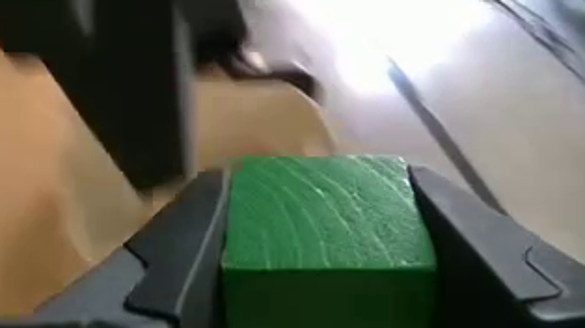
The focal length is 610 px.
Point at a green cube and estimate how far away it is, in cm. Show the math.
Location: (325, 248)
Edges: (222, 286), (436, 286)
Size in pixels = 436 − 222 = 214 px
True size ≈ 2.9 cm
Depth = focal length × true size / size in pixels = 610 × 2.9 / 214 = 8.3 cm
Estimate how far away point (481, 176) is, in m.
2.06
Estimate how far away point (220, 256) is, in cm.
8.5
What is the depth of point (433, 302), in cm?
8.2
